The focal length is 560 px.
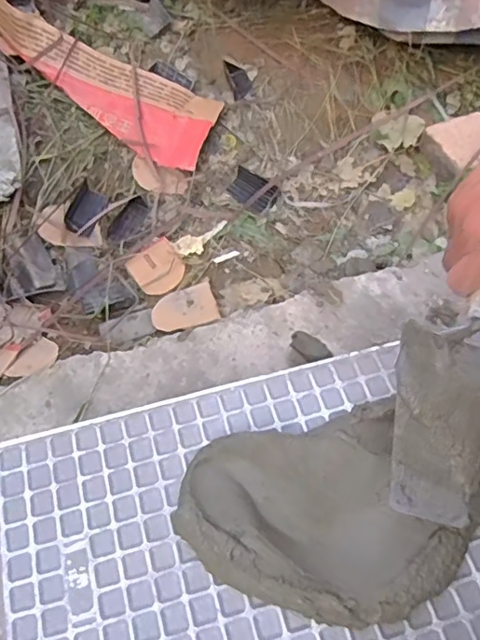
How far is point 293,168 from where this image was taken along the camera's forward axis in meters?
0.98

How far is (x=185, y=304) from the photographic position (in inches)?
33.43

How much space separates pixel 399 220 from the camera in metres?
0.94

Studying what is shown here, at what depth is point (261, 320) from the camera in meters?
0.80

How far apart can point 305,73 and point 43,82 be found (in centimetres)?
47.9

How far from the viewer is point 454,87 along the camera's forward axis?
1086 millimetres

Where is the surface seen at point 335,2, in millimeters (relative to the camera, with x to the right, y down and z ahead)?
(168, -562, 998)

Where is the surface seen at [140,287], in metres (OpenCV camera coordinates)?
(-0.159, -0.051, 0.889)

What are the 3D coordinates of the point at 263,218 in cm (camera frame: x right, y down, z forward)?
(3.8, -16.9, 93.5)

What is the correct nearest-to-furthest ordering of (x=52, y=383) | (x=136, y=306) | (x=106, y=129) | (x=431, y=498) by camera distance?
(x=431, y=498)
(x=52, y=383)
(x=136, y=306)
(x=106, y=129)

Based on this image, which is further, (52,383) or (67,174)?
(67,174)

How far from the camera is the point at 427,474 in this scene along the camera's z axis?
47.1 cm

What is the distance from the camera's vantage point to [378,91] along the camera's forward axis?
106.3 centimetres

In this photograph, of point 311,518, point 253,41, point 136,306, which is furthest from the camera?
point 253,41

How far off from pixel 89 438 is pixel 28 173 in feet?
1.76

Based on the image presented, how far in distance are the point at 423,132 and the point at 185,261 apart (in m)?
0.51

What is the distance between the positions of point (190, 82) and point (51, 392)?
2.061 ft

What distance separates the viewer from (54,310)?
2.808 feet

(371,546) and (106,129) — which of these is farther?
(106,129)

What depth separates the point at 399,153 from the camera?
1013 mm

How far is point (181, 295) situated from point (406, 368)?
1.462ft

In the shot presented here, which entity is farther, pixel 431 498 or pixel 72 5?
pixel 72 5

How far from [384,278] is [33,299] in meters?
0.54
